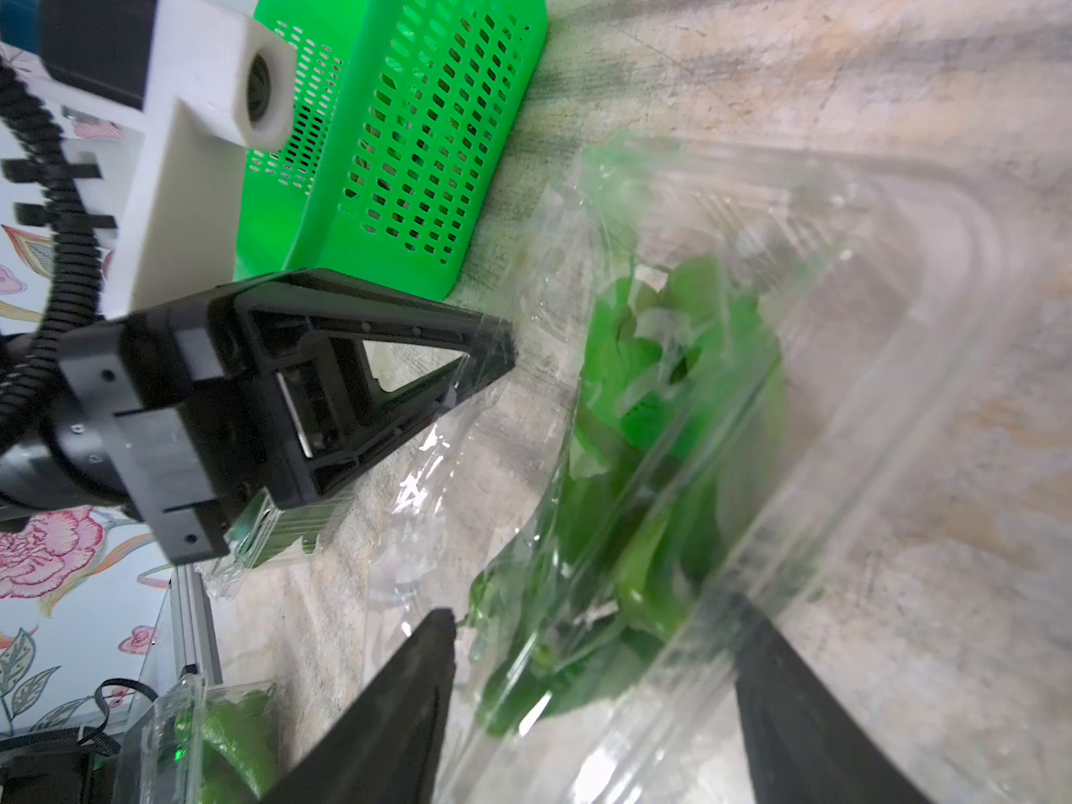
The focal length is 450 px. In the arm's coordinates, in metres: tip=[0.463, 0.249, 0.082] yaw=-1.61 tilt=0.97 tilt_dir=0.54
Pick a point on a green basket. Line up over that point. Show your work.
Green basket: pixel (367, 196)
Spot straight below the gripper: (727, 603)
Gap right in the image ~ -0.133 m
Gap up in the image ~ 0.163 m
Image right, in the arm's axes = (cos(yaw), sin(yaw)) = (cos(-1.61), sin(-1.61)) = (-0.039, -0.999)
Image up, in the arm's axes = (-sin(yaw), cos(yaw)) = (0.999, -0.039)
Move = gap right * image right + gap up * image up = -0.133 * (-0.039, -0.999) + 0.163 * (0.999, -0.039) = (0.168, 0.127) m
Goal = tip + move = (0.463, 0.249) + (0.168, 0.127) = (0.631, 0.376) m
Distance to move = sqrt(0.168**2 + 0.127**2) = 0.211 m
Lined up to begin with (within 0.02 m)? 0.211 >= 0.02, so no
